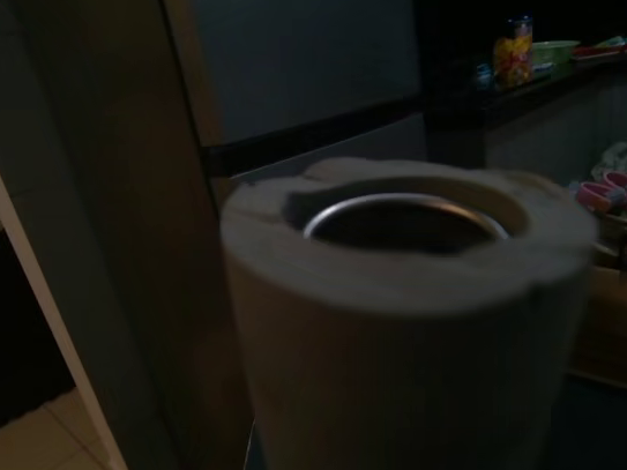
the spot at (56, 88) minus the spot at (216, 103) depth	281 mm
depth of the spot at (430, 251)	76 mm
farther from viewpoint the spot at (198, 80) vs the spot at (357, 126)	The spot at (357, 126)
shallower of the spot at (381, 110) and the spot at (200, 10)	The spot at (200, 10)
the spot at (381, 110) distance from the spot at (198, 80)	364 mm
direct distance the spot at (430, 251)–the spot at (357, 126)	730 mm
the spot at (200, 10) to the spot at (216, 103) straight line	106 mm
